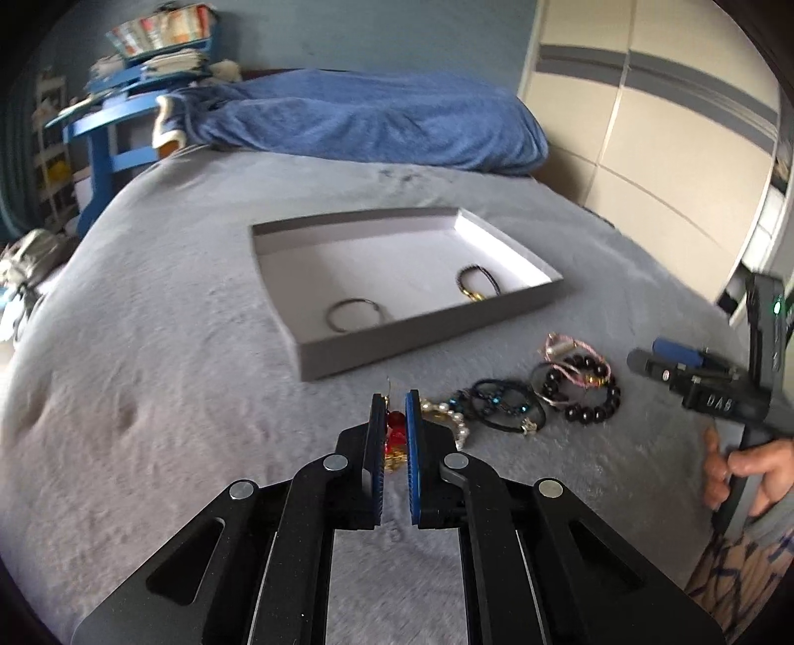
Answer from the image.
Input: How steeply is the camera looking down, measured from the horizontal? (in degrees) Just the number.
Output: 40
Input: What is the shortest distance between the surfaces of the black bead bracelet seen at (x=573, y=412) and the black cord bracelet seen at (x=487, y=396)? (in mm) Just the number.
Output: 10
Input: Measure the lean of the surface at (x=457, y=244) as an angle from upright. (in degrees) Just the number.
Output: 89
